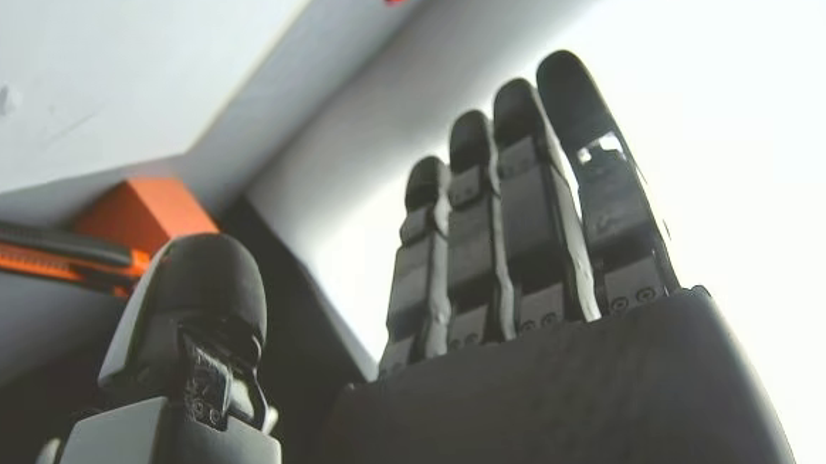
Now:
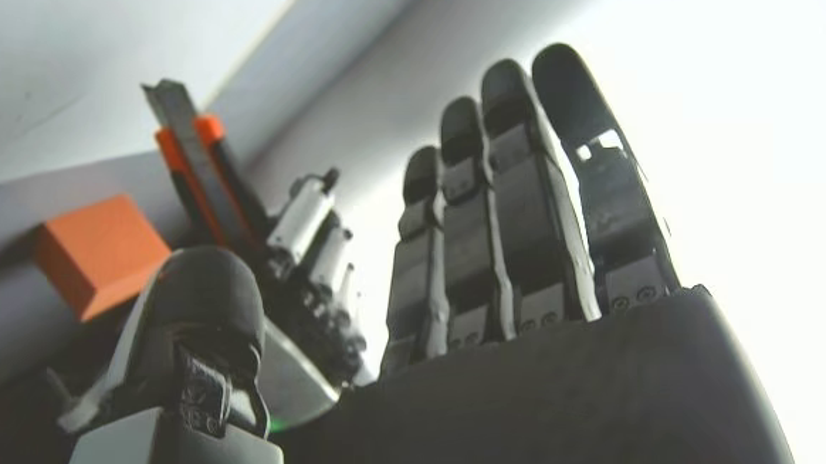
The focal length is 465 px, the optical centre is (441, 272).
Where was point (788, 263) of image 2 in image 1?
[788, 264]
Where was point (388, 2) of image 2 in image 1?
[389, 14]
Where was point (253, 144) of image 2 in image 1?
[266, 148]
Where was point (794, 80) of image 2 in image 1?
[789, 83]
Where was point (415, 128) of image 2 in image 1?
[419, 133]
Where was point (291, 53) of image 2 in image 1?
[298, 64]
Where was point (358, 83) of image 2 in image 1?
[365, 89]
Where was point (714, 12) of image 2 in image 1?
[709, 17]
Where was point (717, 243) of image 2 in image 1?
[716, 244]
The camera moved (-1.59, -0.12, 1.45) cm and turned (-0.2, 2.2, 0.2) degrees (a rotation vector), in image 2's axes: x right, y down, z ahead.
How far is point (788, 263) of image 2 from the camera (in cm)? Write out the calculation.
Same point in image 1: (788, 264)
Lens distortion: small
Corrected for the turn = (788, 264) rotated by (0.2, -2.2, -0.2) degrees = (761, 261)
Parallax in x = 761 - 788 = -27 px
Pixels from centre = 761 - 441 = 320 px
Depth = (focal length × move right - pixels from centre × move ahead) / parallax = (465 × (-1.59) - 320 × 1.45) / (-27) = (-739.35 - 464) / (-27) = -1203.35 / (-27) = 44.6 cm
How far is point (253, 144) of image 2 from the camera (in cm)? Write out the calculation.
Same point in image 1: (266, 148)
Lens distortion: small
Corrected for the turn = (266, 148) rotated by (0.2, -2.2, -0.2) degrees = (245, 145)
Parallax in x = 245 - 253 = -8 px, too small to triangulate
Estimated depth ≈ 49.9 cm
